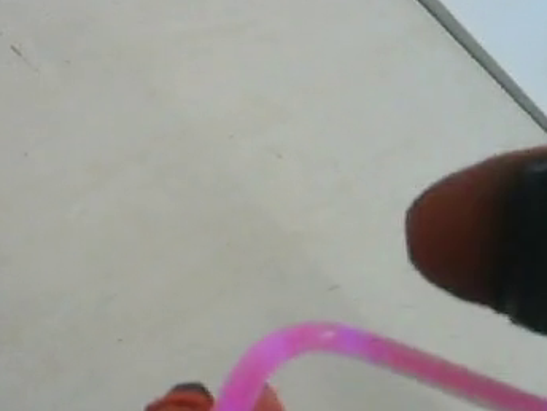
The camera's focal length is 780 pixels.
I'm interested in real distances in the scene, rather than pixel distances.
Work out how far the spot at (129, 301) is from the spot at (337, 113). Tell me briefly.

That's roughly 25.3 cm.

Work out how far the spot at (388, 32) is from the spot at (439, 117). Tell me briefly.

That's roughly 9.4 cm.

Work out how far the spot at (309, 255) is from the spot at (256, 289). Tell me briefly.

That's roughly 5.2 cm.

